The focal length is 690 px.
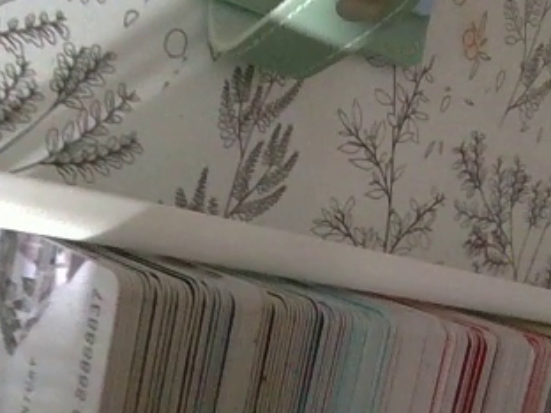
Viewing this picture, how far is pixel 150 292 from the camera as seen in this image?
10.1cm

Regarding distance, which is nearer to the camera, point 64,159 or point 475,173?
point 64,159

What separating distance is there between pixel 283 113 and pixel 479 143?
0.072 m

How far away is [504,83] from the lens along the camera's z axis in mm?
216

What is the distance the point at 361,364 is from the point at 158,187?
0.065m

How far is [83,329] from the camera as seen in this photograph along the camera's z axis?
0.102 meters

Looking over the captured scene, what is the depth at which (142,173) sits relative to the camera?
157mm

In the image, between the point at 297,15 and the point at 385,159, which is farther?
the point at 385,159

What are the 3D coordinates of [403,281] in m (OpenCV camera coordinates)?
(0.027, 0.016, 0.148)

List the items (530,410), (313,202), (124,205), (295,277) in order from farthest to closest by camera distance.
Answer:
(313,202)
(530,410)
(295,277)
(124,205)

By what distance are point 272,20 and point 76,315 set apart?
7.1 centimetres

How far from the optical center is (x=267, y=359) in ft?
0.371

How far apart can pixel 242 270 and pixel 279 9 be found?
0.052 meters

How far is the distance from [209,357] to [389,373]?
39mm

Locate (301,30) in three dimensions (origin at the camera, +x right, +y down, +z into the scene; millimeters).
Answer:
(5, -36, 143)

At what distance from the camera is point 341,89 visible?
18.4cm

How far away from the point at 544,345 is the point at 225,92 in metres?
0.094

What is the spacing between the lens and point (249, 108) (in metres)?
0.170

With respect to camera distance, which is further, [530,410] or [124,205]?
[530,410]

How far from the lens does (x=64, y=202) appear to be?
107 millimetres

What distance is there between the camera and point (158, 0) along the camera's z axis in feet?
0.501

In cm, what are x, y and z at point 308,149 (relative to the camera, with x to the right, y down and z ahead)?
(0.8, -1.5, 18.1)

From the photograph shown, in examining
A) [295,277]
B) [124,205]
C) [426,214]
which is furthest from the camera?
[426,214]
